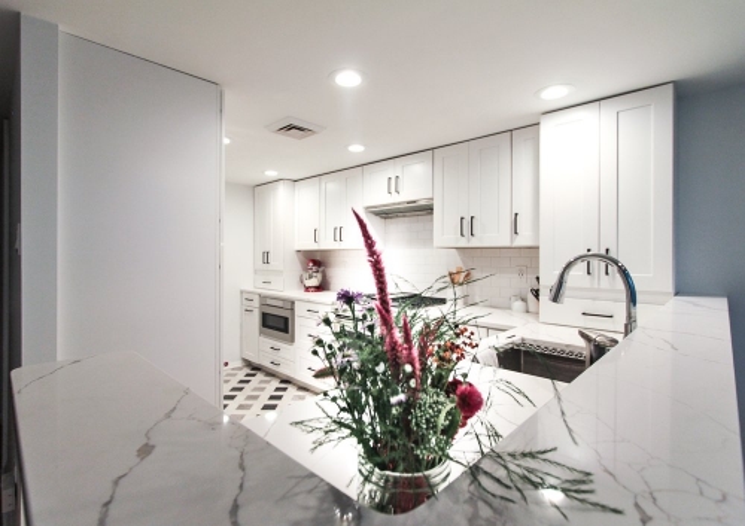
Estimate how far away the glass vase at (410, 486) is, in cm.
48.0
